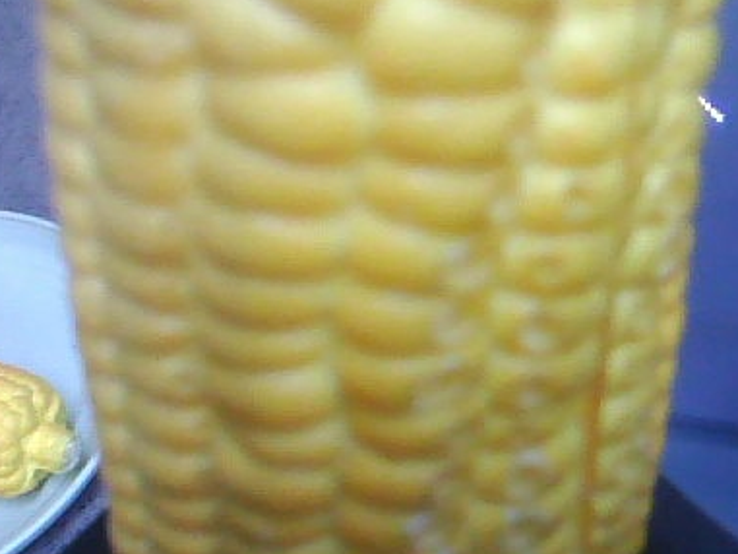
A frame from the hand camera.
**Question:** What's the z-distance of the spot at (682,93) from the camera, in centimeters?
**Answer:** 6.8

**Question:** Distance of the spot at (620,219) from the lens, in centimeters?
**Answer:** 6.8

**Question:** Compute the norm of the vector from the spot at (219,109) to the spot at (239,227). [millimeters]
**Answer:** 8

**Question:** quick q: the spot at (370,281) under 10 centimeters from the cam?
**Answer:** Yes.

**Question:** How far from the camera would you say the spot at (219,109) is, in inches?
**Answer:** 2.4

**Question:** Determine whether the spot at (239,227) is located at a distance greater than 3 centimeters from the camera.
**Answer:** Yes.

